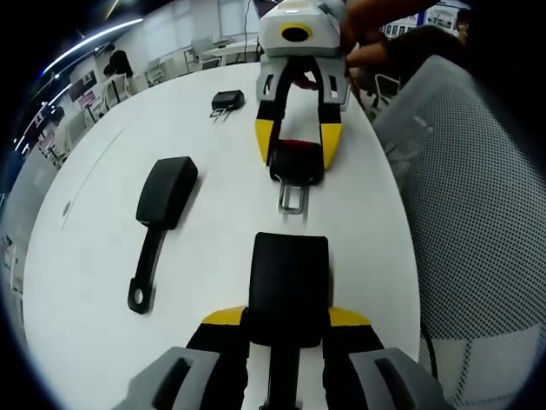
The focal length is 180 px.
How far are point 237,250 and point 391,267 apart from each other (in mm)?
130

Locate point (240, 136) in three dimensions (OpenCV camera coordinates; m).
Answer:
(-0.044, -0.091, 0.230)

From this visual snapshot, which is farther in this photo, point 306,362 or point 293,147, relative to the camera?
point 293,147

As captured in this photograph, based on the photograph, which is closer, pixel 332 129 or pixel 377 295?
pixel 377 295

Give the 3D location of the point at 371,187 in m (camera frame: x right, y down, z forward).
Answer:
(0.102, -0.020, 0.172)

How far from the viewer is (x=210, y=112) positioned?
0.286 metres

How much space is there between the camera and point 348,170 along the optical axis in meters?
0.186

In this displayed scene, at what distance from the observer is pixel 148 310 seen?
11.3cm

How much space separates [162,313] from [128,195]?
16.5 centimetres

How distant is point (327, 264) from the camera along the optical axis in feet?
0.337

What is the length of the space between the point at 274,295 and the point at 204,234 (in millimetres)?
88

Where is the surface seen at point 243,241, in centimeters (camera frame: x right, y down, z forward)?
(-2.4, 2.9, 14.7)

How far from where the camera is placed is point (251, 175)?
188mm

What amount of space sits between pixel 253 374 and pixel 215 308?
0.058m

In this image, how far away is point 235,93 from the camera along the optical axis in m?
0.268

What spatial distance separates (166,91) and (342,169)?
0.608 metres

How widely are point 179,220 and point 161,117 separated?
29.6 centimetres

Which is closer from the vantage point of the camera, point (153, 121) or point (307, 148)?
point (307, 148)

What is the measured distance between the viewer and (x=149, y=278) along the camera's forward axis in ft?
0.423

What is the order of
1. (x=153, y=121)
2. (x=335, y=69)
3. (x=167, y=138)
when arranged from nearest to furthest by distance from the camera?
(x=335, y=69) < (x=167, y=138) < (x=153, y=121)

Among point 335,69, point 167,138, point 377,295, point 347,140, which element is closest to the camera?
point 377,295

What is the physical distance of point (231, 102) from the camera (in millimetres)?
265

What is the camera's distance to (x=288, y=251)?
10.8cm
